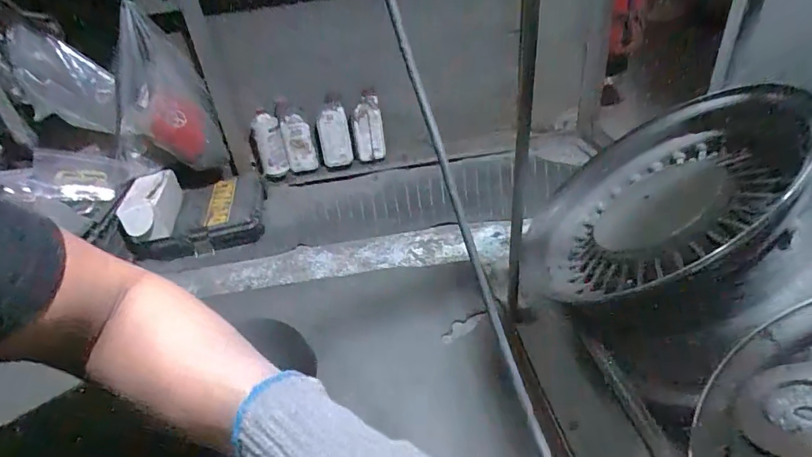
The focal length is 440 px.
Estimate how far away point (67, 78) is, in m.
1.042
